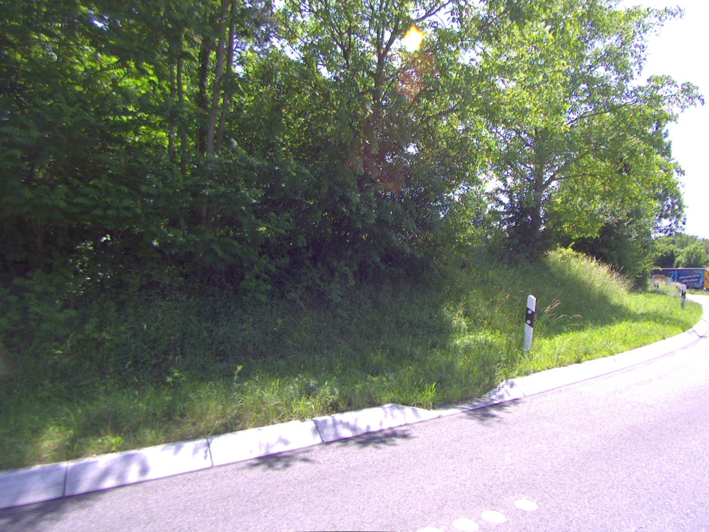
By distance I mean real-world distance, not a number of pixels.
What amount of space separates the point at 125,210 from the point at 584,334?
8.69 metres

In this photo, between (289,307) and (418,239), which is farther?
(418,239)

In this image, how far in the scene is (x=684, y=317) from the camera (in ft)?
41.0

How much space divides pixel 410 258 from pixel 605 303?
10.2m

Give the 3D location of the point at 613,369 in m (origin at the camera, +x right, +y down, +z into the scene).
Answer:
(4.22, 1.61, 7.15)

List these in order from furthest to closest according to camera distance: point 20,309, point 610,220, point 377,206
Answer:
point 610,220, point 377,206, point 20,309

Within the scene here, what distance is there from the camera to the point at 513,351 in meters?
6.83

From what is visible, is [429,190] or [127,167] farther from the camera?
[429,190]

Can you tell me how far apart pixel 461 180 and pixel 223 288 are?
581 centimetres

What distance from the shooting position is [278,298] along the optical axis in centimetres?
831

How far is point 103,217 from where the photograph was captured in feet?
20.2

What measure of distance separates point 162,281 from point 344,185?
3.65m

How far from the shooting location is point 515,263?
15570 mm

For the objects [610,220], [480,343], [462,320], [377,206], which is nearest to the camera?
[480,343]

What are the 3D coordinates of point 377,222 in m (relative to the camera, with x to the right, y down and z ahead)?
(0.48, -0.90, 9.39)

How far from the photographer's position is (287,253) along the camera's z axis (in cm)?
1032

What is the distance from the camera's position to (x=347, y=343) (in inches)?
314

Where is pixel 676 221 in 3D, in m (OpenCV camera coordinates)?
(29.44, -3.89, 40.30)

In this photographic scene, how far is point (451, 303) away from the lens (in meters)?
10.7

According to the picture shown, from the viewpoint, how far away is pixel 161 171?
21.3 ft

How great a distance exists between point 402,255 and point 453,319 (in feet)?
7.38

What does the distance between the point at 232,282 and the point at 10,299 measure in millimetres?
3398

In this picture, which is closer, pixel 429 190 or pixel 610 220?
pixel 429 190
